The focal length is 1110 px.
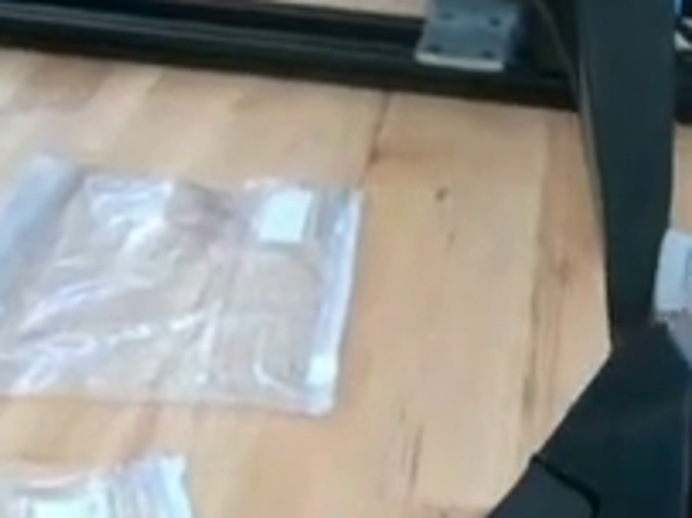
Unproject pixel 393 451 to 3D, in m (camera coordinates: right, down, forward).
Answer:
(0.018, 0.066, 0.389)

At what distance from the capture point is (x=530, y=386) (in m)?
0.416

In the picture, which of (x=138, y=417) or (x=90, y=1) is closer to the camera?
(x=138, y=417)

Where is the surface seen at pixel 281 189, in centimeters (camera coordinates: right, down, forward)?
(-2.8, -3.4, 54.3)

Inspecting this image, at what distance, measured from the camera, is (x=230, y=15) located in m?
0.694

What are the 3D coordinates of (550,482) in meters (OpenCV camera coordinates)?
(0.013, 0.014, 0.071)

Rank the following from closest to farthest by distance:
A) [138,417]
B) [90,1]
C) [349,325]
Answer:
[138,417] < [349,325] < [90,1]

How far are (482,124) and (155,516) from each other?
1.030 feet

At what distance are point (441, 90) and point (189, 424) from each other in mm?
297

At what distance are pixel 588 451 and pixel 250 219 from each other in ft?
1.468

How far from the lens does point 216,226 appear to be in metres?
0.514

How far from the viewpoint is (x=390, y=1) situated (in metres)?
0.743

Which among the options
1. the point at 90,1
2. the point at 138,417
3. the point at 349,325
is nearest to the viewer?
the point at 138,417

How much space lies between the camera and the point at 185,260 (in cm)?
49.0

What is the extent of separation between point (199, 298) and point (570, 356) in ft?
0.493

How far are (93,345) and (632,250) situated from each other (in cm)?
34.3

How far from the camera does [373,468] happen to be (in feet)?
1.256

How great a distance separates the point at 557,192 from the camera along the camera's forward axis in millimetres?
543

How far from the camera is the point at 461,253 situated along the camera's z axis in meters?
0.496

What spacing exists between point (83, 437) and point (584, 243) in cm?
23.0

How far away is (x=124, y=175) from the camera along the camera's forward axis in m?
0.551
